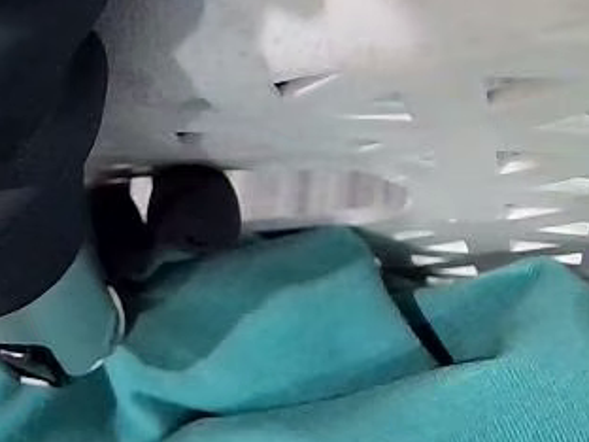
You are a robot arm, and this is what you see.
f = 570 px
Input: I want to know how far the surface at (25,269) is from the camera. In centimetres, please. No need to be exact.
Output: 6
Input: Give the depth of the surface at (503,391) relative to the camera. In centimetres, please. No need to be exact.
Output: 11
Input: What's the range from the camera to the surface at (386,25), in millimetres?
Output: 67
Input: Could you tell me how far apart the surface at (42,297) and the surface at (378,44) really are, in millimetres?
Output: 54
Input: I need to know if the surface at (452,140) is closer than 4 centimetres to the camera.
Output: no
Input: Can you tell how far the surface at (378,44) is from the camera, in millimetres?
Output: 69
